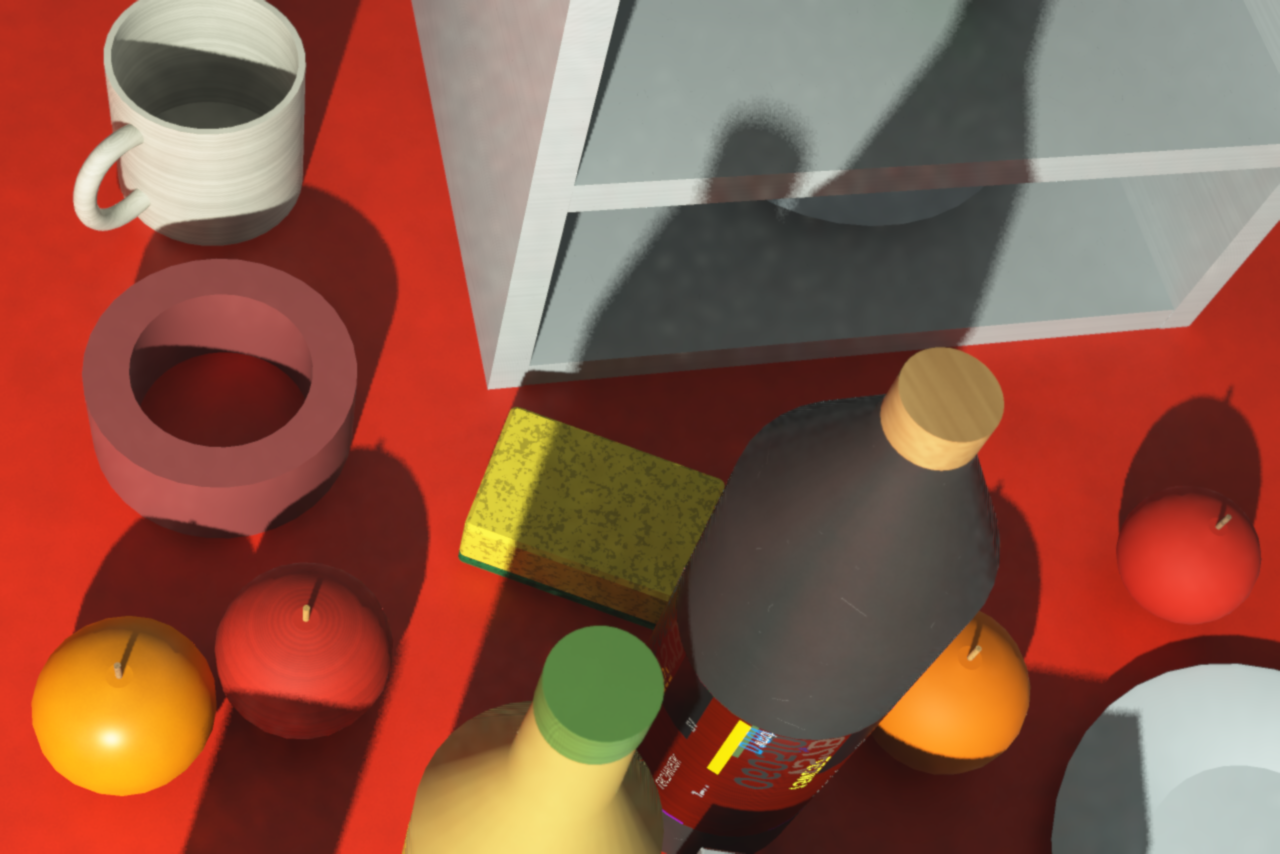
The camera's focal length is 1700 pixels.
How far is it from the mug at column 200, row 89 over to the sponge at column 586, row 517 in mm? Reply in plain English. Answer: The segment joining the mug at column 200, row 89 and the sponge at column 586, row 517 has a length of 299 millimetres.
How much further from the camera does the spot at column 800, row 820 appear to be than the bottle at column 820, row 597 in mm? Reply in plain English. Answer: From the camera, the spot at column 800, row 820 is more distant than the bottle at column 820, row 597 by 222 millimetres.
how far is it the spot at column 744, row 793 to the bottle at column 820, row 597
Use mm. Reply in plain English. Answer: The spot at column 744, row 793 and the bottle at column 820, row 597 are 152 millimetres apart.
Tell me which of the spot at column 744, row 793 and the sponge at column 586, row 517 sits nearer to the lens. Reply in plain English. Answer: Between the spot at column 744, row 793 and the sponge at column 586, row 517, the lens is nearest to the spot at column 744, row 793.
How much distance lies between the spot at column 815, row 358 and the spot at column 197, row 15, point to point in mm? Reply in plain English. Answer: Taking depth into account, the spot at column 815, row 358 and the spot at column 197, row 15 are 336 millimetres apart.
